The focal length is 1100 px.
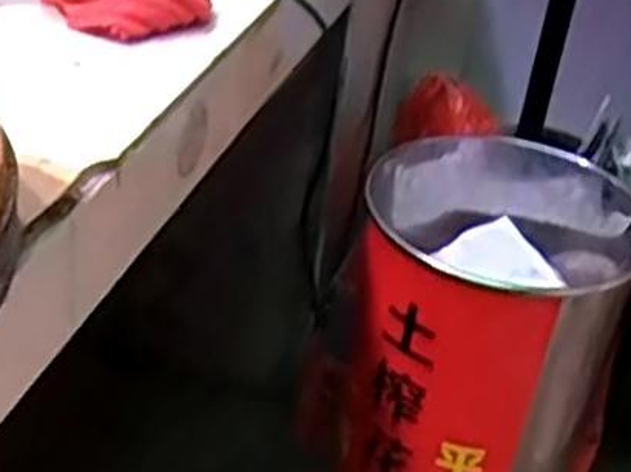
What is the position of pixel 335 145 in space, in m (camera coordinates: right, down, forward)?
(0.025, -0.111, 1.364)

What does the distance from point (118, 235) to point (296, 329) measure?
706 mm

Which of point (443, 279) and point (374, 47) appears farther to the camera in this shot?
point (374, 47)

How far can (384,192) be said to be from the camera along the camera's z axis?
1186 mm

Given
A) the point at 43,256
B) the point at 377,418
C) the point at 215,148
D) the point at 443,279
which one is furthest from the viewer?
the point at 377,418

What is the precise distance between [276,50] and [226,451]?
0.628 m

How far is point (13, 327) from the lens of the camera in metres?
0.664

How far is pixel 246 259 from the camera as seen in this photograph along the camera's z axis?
1.427 m

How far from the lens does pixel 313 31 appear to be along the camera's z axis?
1.009 m

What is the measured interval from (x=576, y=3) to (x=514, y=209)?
0.280 m

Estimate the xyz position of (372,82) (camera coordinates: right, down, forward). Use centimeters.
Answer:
(7.3, -19.5, 141.9)

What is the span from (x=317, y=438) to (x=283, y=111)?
43.8cm

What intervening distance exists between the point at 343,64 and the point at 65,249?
67.8 centimetres

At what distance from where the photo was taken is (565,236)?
48.99 inches

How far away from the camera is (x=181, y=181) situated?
34.22 inches

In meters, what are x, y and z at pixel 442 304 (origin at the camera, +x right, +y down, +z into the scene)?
(0.122, 0.066, 1.063)

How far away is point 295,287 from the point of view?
4.676 ft

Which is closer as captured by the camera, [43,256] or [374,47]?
[43,256]

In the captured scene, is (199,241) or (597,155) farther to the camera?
(199,241)

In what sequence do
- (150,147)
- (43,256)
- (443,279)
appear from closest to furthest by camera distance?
(43,256), (150,147), (443,279)

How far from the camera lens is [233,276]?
4.710 ft

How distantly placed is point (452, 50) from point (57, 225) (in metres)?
1.012

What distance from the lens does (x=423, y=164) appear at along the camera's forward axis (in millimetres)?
1185
